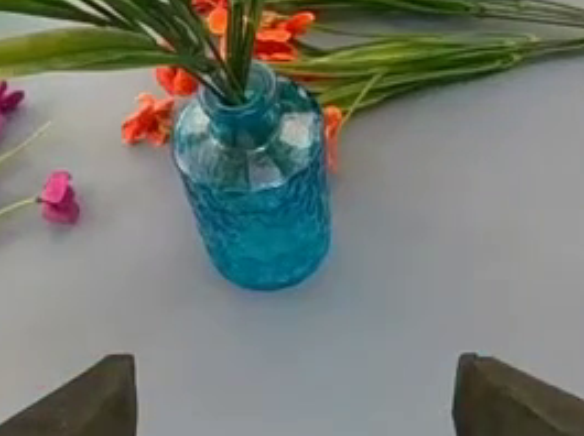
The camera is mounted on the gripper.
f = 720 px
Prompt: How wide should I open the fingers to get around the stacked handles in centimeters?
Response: I don't see any stacked handles in this image.

Prompt: Point to a blue vase.
Response: x=254, y=186

